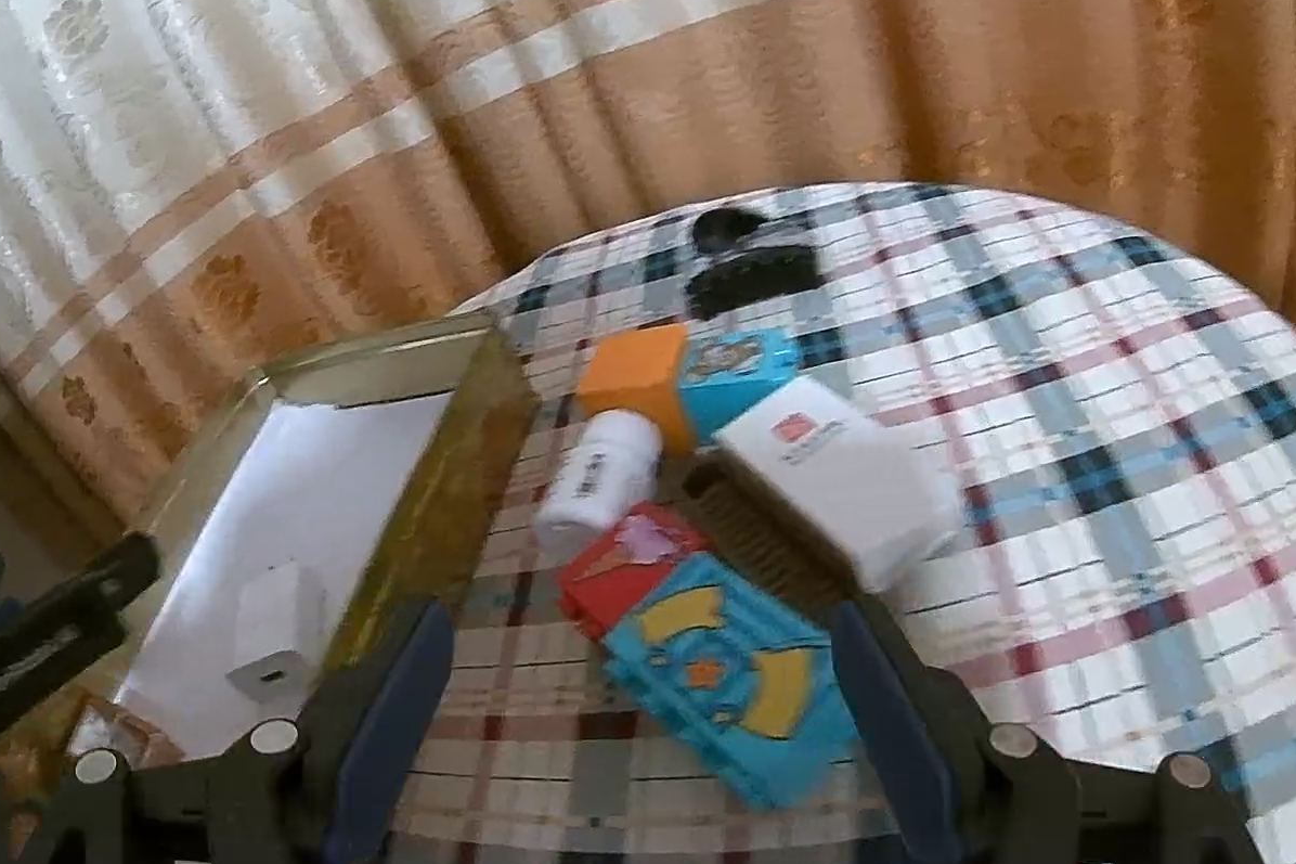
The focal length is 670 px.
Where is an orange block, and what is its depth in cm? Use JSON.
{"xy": [634, 369], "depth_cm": 25.4}
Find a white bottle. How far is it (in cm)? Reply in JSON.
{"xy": [605, 476], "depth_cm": 22.3}
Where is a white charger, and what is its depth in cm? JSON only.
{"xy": [280, 622], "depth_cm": 22.9}
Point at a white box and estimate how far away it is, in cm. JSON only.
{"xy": [876, 495], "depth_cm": 18.4}
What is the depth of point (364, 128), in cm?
51.1
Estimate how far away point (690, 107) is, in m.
0.411
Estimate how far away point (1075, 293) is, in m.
0.235
